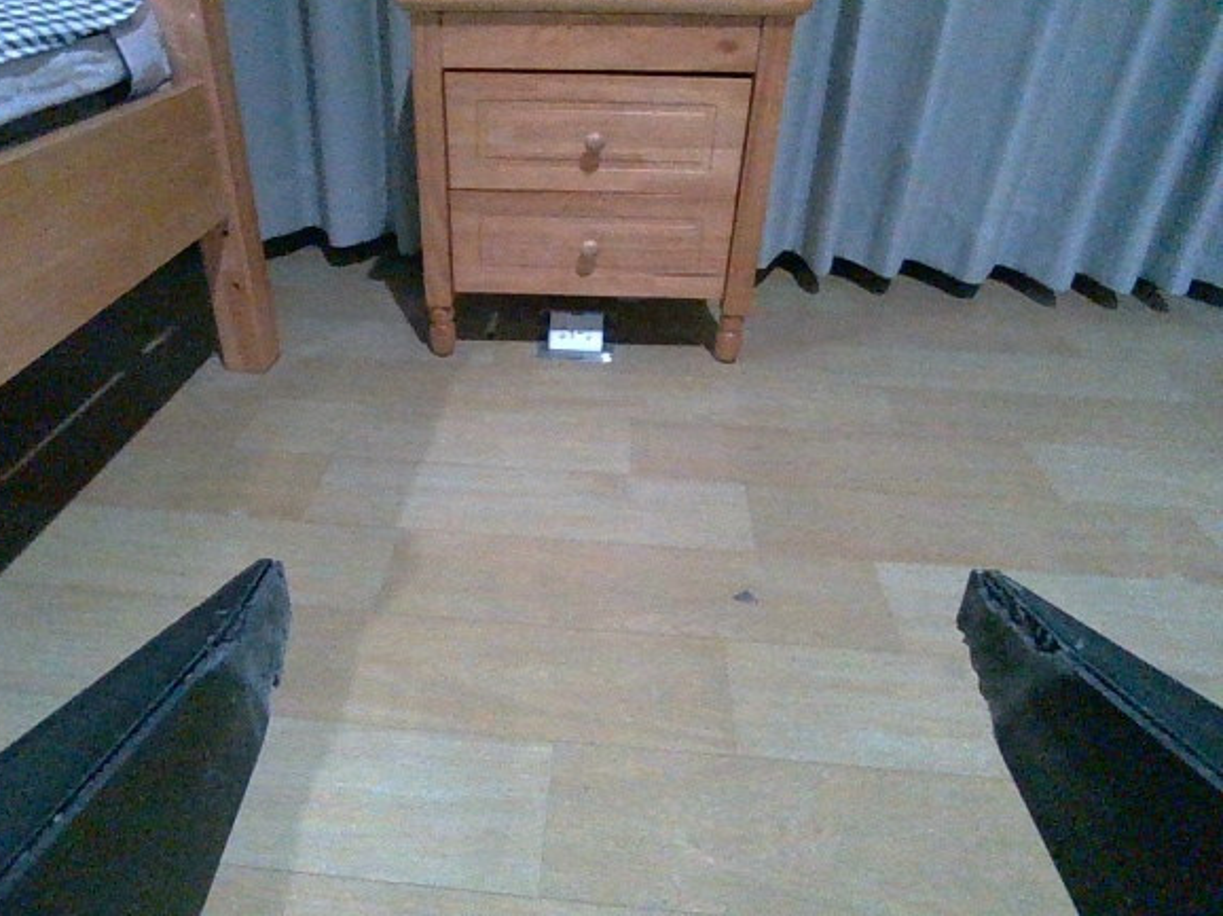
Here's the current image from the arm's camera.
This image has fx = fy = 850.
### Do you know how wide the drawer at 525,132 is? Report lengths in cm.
14.3

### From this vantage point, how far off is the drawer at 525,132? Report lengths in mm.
1074

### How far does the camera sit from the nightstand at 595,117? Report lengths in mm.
1059

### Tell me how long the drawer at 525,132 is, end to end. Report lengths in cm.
37.4

